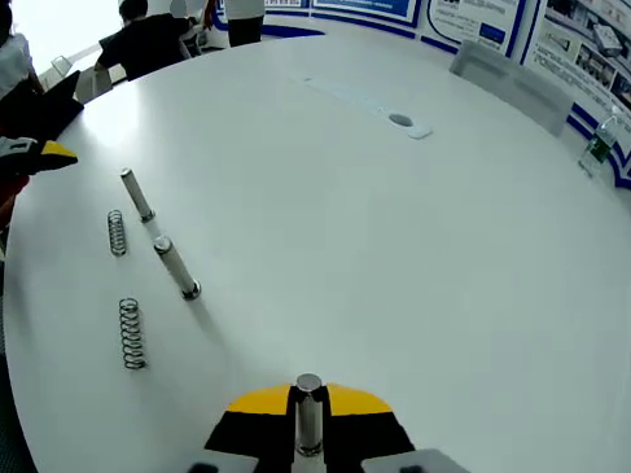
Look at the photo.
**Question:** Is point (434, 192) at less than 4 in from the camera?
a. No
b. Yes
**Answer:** a.

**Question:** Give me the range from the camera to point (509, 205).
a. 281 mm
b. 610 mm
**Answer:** a.

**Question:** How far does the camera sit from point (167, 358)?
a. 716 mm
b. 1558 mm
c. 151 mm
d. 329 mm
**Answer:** c.

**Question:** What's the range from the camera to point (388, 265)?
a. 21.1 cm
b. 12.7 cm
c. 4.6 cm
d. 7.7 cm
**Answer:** a.

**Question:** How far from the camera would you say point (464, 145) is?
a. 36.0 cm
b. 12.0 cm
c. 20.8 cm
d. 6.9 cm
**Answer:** a.

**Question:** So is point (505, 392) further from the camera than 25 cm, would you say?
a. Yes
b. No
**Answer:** b.

